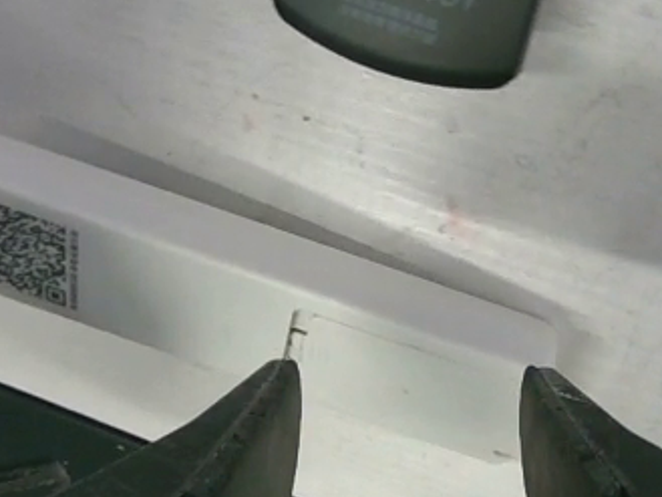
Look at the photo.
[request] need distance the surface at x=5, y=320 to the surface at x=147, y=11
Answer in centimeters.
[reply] 13.6
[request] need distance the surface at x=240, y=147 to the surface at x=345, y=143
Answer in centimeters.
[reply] 2.8
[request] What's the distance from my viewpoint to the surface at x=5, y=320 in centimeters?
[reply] 27.7
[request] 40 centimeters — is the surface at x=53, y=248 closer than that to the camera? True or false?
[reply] True
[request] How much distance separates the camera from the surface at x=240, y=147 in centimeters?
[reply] 19.8
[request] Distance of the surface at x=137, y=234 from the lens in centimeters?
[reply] 18.8
